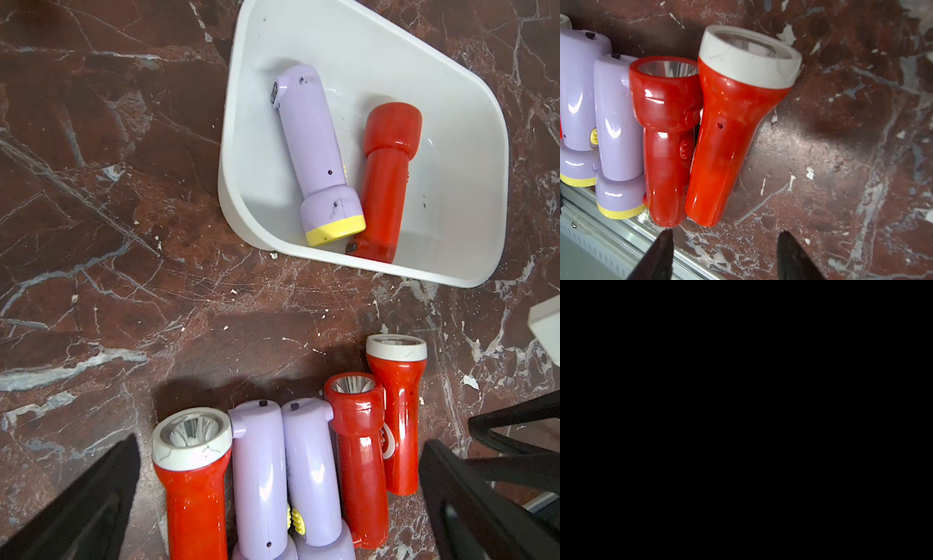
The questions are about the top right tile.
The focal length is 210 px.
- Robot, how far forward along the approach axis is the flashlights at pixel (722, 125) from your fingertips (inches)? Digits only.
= 1.2
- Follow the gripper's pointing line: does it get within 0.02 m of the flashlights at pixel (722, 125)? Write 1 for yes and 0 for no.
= 0
